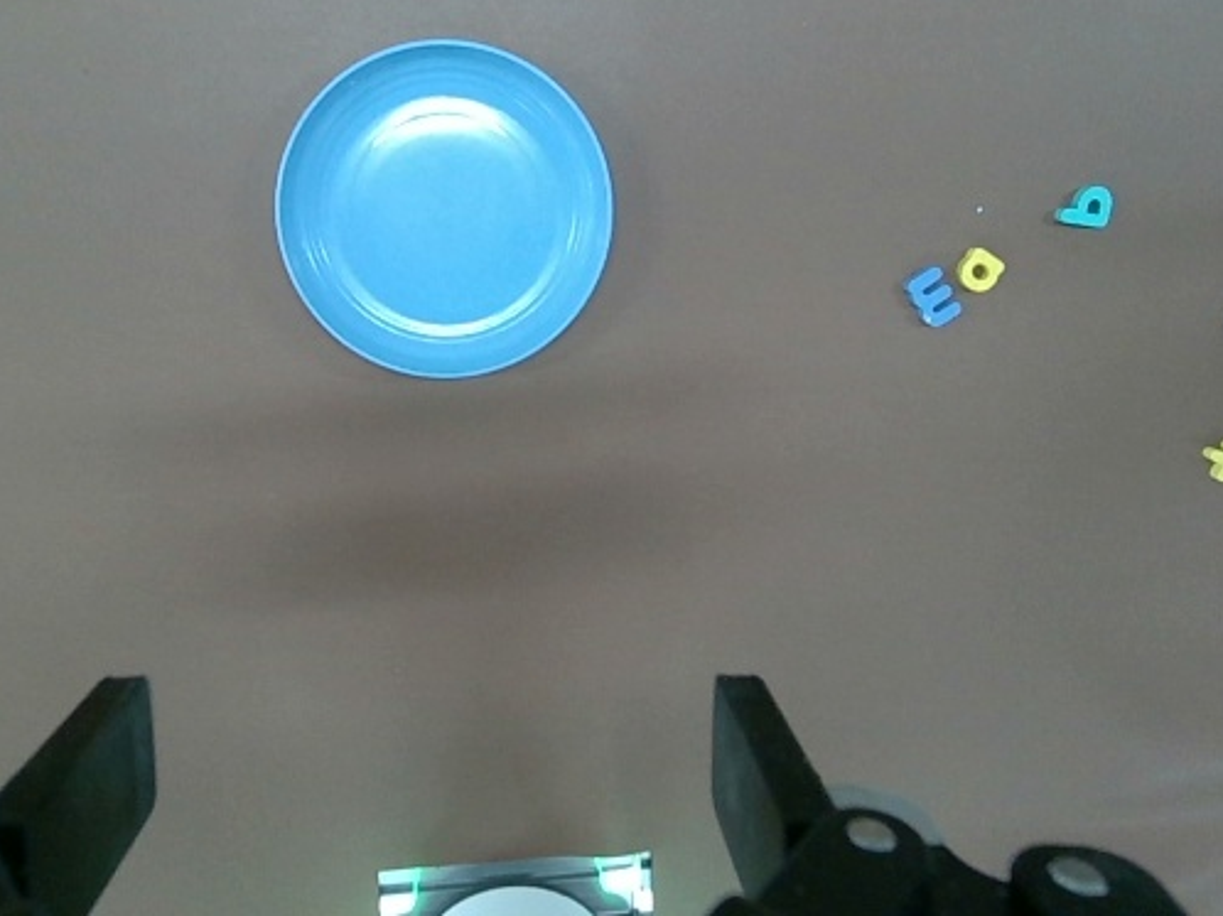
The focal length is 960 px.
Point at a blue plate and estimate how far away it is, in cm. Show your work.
Location: (443, 185)
Edges: (276, 209), (610, 209)
Span in the image = 610 - 276 = 334 px
Real span ≈ 19.6 cm
Depth = focal length × real span / span in the image = 960 × 19.6 / 334 = 56.3 cm
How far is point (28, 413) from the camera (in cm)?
59.1
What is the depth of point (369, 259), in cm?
57.7
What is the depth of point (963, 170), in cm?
59.5
